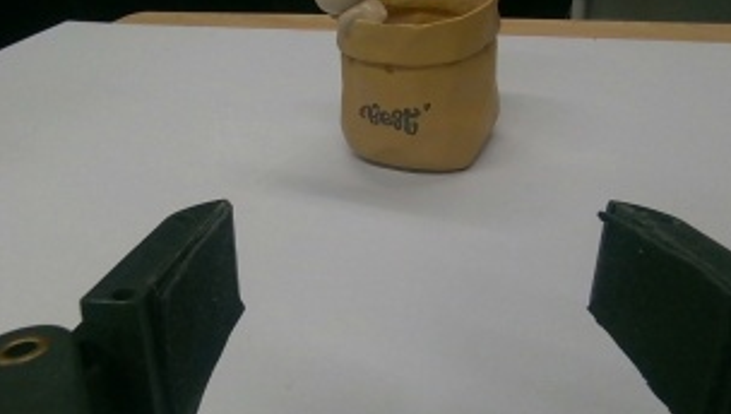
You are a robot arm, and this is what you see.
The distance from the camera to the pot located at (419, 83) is 236 mm.
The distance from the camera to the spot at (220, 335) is 93 mm.
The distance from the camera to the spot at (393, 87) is 241 mm.
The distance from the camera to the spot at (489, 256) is 214 mm.
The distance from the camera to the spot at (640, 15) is 1487 mm.
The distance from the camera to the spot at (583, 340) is 175 mm.
